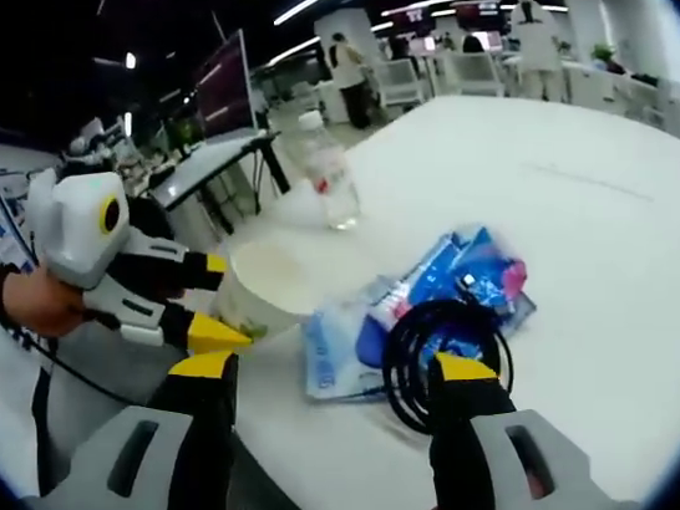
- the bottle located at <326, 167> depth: 34.4 cm
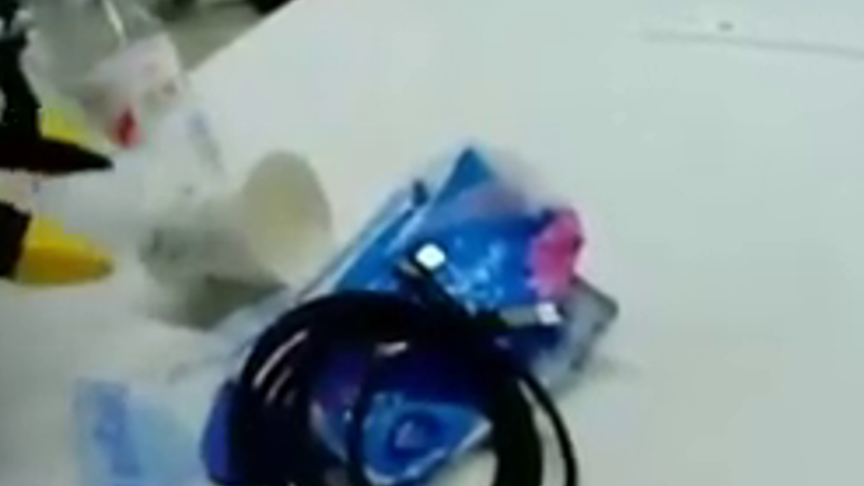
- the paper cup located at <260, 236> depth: 34.2 cm
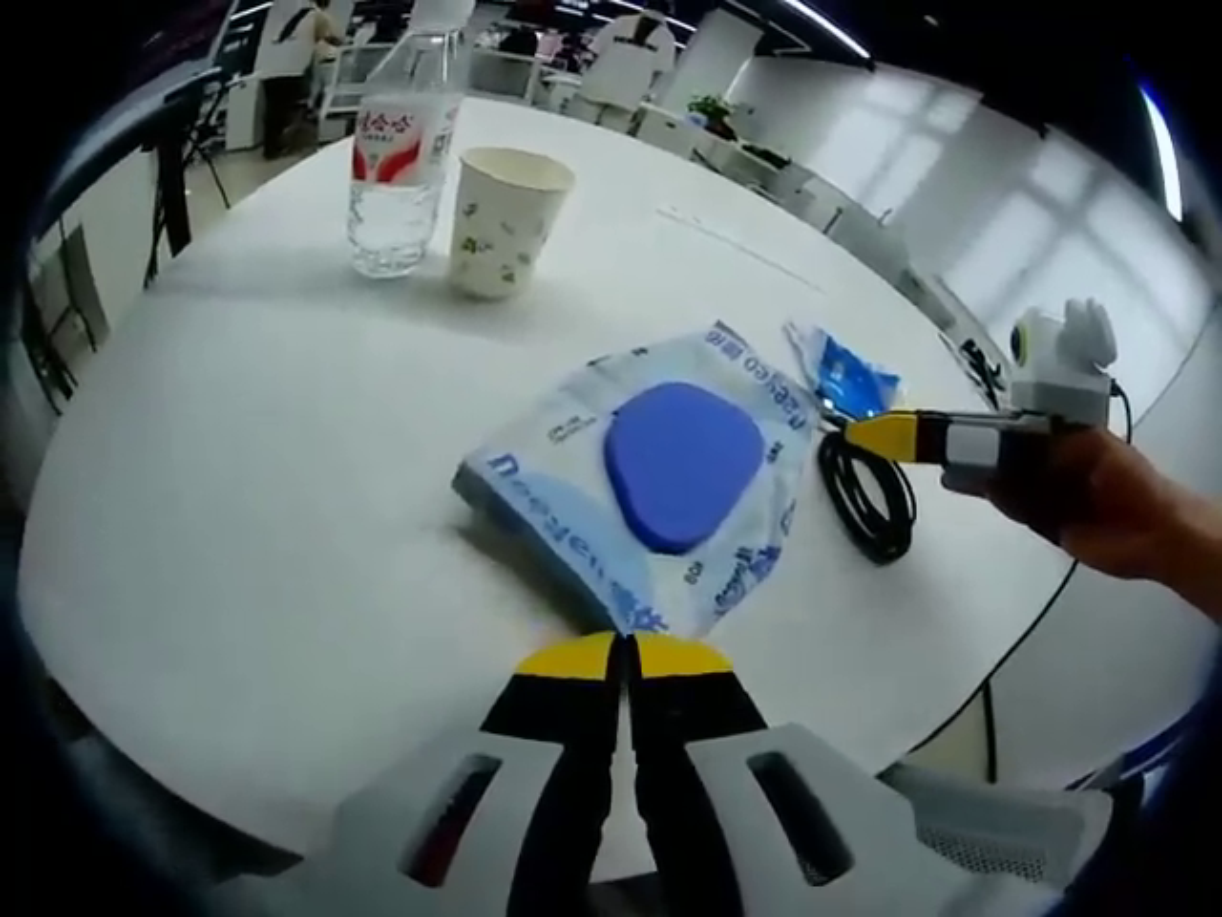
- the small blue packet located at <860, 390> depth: 35.8 cm
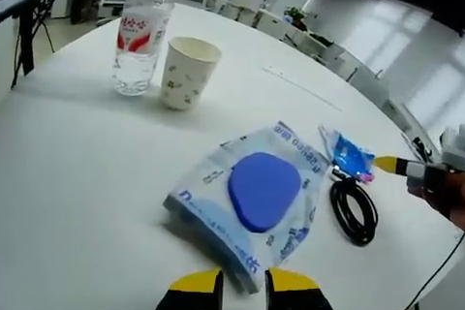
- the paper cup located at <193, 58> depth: 18.0 cm
